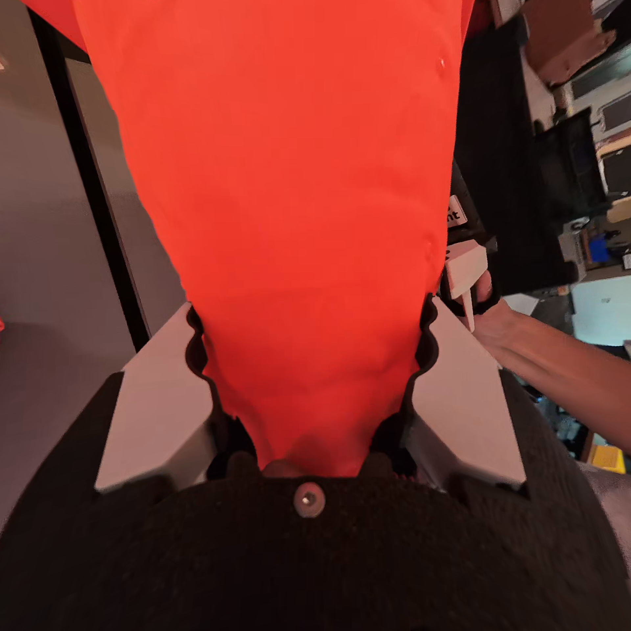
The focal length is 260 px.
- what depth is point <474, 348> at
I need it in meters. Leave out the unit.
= 0.093
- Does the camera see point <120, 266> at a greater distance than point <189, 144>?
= yes
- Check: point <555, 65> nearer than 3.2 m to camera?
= yes
